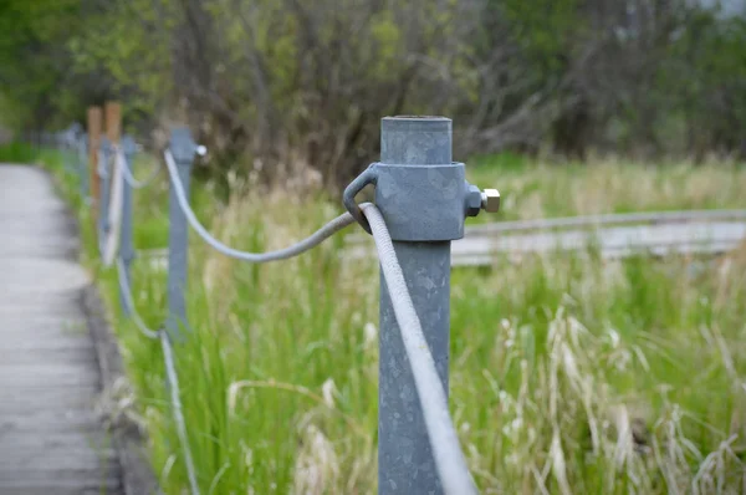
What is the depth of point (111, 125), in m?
9.734
